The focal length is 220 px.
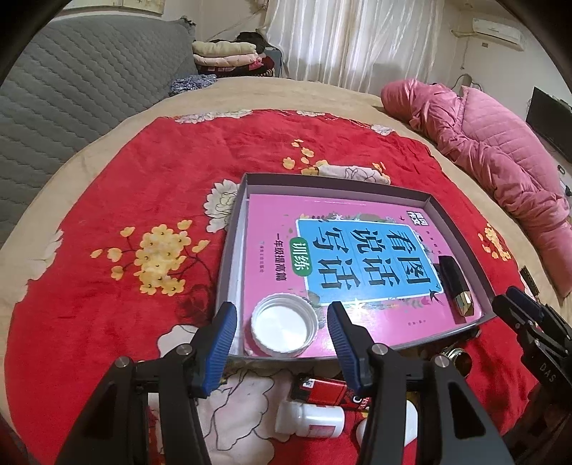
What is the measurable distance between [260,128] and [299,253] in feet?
1.113

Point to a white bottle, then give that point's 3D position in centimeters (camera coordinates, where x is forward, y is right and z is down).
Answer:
(311,419), at (11.6, 1.9, 11.5)

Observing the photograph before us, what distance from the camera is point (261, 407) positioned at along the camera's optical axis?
0.131 m

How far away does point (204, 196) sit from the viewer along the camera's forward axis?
26.7cm

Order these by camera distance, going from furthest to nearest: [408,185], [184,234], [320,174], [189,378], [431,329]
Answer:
[408,185]
[320,174]
[184,234]
[431,329]
[189,378]

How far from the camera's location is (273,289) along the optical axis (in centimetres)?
19.5

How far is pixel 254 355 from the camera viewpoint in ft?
0.493

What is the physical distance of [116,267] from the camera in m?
0.184

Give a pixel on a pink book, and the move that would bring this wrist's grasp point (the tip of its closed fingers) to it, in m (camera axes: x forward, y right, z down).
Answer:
(286,222), offset (0.126, 0.003, -0.067)

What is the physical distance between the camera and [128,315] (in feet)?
0.520

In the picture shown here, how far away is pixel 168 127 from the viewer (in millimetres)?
434

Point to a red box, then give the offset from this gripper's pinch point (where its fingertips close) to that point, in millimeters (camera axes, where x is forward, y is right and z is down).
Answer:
[324,390], offset (11, 31, 72)

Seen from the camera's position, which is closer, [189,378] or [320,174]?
[189,378]

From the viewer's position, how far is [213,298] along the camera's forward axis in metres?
0.185

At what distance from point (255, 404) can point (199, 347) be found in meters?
0.090

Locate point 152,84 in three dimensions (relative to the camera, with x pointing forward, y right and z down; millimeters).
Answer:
(692, -641, -807)

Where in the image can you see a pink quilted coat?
(501,157)

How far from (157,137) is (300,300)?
0.482 metres

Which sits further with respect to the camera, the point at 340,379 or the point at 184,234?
the point at 184,234

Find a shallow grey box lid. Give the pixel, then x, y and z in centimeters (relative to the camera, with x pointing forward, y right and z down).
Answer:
(463, 255), at (23.1, 25.2, 0.7)

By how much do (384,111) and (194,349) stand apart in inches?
49.26

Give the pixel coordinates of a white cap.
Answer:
(284, 331)

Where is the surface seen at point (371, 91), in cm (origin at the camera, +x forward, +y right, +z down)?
(206.9, 110.3, -200.0)
